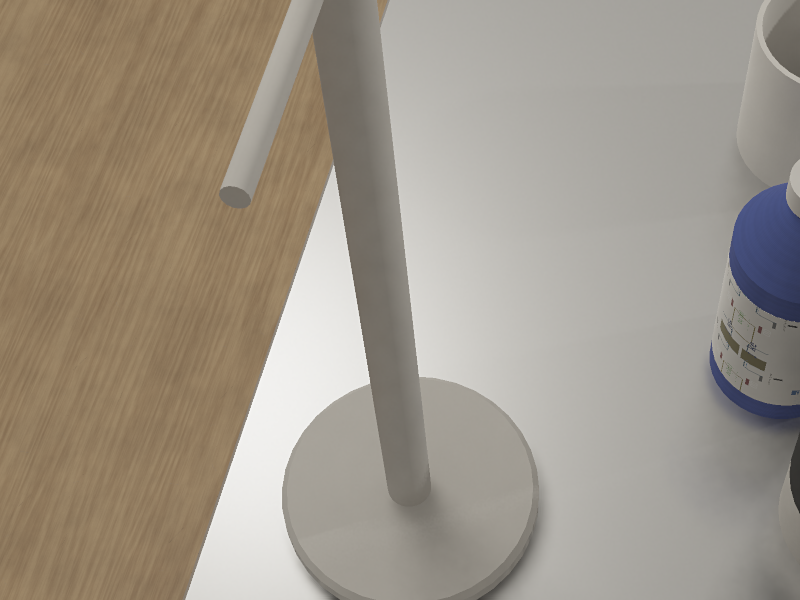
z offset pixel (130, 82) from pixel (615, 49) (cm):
92.9
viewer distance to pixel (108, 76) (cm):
190.1
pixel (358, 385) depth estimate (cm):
85.6
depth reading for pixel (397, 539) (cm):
79.4
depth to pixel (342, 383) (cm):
85.8
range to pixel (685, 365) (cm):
85.0
